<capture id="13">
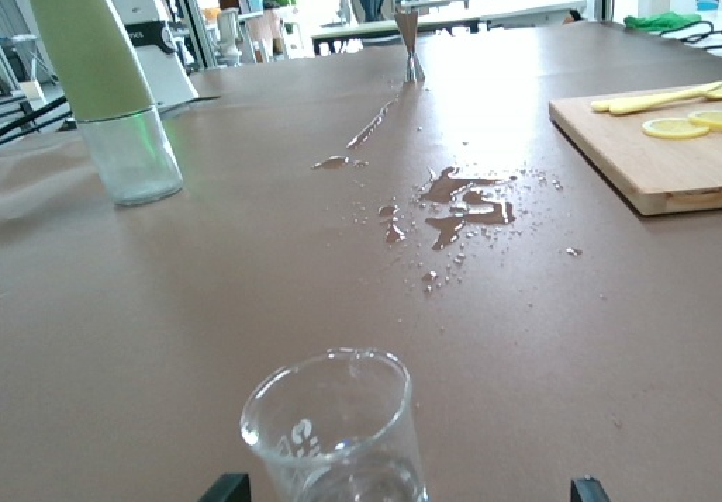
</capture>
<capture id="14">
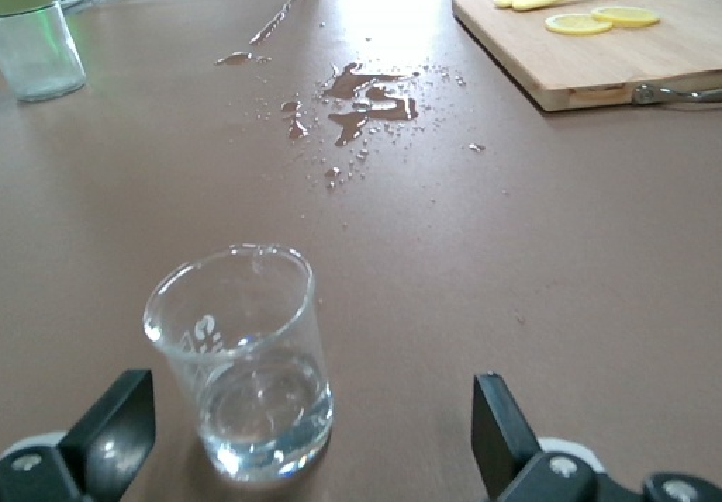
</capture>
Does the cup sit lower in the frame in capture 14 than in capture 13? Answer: no
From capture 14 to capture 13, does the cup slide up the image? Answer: no
